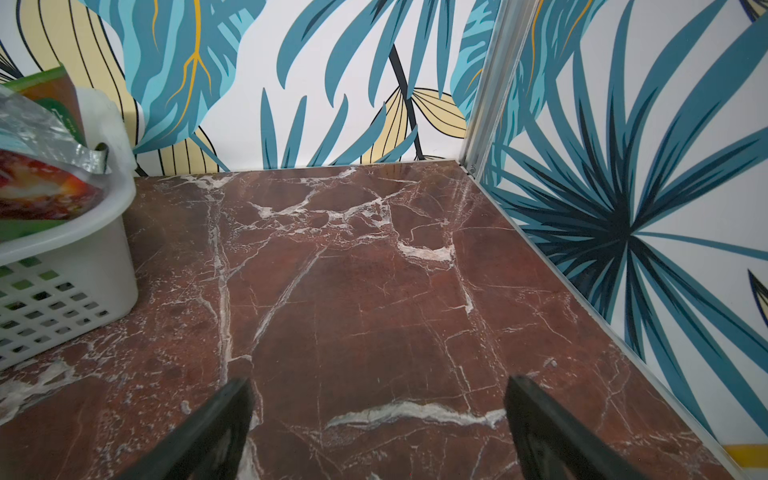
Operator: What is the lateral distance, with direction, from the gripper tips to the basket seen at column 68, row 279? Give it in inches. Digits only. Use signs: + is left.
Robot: +8
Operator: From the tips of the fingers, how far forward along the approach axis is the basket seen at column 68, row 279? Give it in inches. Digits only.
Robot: 3
